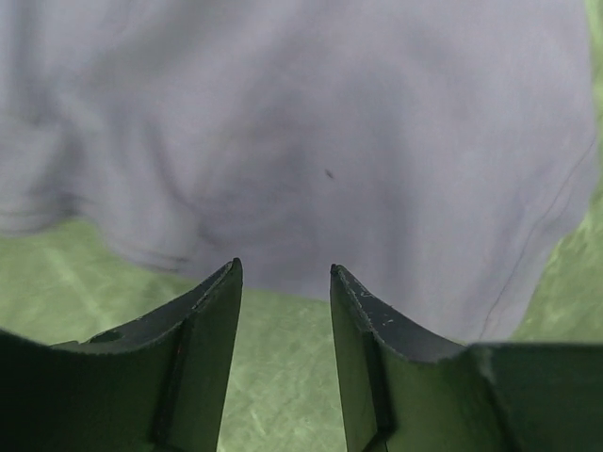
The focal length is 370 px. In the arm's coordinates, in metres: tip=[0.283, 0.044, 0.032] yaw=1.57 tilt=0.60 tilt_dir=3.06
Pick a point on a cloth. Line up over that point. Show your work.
Cloth: at (407, 143)
Going straight down, the gripper lands at: (285, 248)
Error right in the picture ≈ 0.055 m
Error up in the picture ≈ 0.049 m
Picture right, in the arm's axes = (cos(yaw), sin(yaw)) = (cos(1.57), sin(1.57)) = (0.001, 1.000)
Picture up, in the arm's axes = (-sin(yaw), cos(yaw)) = (-1.000, 0.001)
Move = error right × picture right + error up × picture up = 0.055 × (0.001, 1.000) + 0.049 × (-1.000, 0.001) = (-0.049, 0.055) m
New position = tip + move = (0.283, 0.044) + (-0.049, 0.055) = (0.234, 0.099) m
Distance to move = √((-0.049)² + 0.055²) = 0.074 m
Lined up to begin with (within 0.02 m)? 0.074 ≥ 0.02, so no
